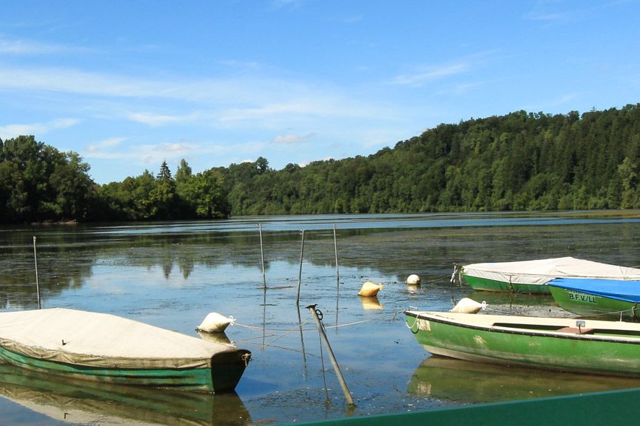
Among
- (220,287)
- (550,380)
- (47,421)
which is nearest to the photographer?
(47,421)

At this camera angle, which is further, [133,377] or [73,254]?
[73,254]

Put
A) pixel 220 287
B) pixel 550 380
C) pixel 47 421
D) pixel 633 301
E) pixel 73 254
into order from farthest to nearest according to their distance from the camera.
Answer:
pixel 73 254 > pixel 220 287 > pixel 633 301 > pixel 550 380 > pixel 47 421

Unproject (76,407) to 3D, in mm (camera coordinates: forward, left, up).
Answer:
(13766, 4228, -3385)

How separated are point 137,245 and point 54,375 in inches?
1904

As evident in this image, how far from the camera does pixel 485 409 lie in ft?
23.0

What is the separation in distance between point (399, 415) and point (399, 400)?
7407 mm

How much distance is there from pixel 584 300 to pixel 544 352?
32.6 feet

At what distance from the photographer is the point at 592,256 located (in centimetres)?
4281

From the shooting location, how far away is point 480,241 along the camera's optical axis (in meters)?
59.3

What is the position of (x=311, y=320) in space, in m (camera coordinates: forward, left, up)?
(23.35, 0.27, -3.11)

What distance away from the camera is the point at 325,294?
2936 centimetres

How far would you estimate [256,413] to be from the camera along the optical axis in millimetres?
13329

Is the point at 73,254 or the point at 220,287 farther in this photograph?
the point at 73,254

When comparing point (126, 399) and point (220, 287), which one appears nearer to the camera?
point (126, 399)

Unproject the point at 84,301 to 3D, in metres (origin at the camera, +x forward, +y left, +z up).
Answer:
(28.21, 8.33, -3.14)

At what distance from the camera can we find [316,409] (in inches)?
529

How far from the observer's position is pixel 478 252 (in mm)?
48247

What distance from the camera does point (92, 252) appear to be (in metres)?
55.7

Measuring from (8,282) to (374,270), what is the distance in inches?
656

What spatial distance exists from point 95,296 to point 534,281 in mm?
15579

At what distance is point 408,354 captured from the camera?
18.1m

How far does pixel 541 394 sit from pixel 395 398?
2.58 m
